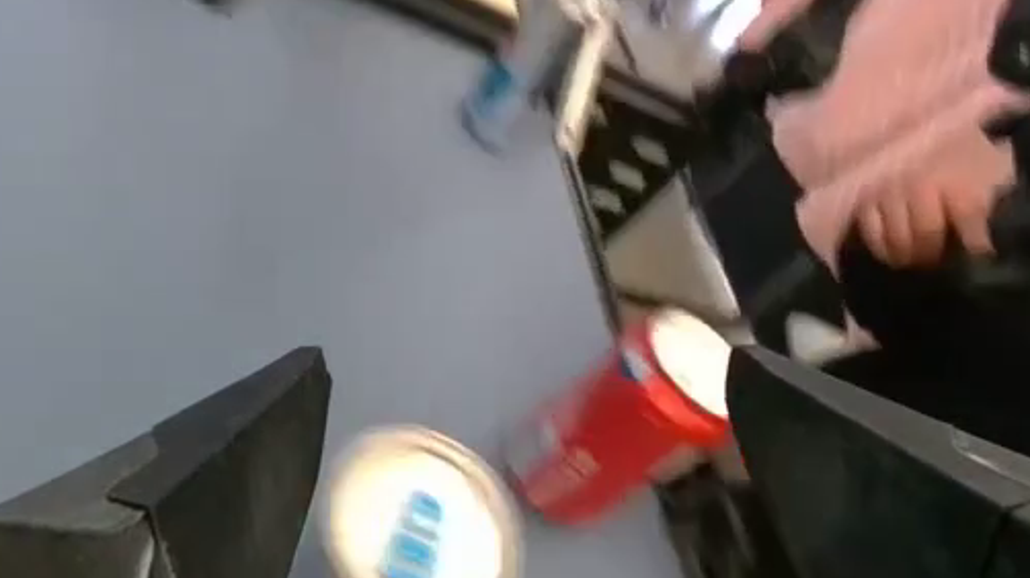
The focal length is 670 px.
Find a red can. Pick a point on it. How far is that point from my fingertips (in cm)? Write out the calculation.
Where the fingertips would meet: at (529, 380), depth ~ 11.0 cm
Red can: at (622, 431), depth ~ 30.3 cm
Forward = object depth - fingertip depth = 30.3 - 11.0 = 19.3 cm
Right of the fingertips ~ 6.0 cm
Down from the fingertips ~ 5.7 cm
Distance = sqrt(forward**2 + right**2 + down**2) = sqrt(19.3**2 + 6.0**2 + 5.7**2) = 21.0 cm
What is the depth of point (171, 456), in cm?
6.9
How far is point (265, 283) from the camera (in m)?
0.370
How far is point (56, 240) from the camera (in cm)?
32.1
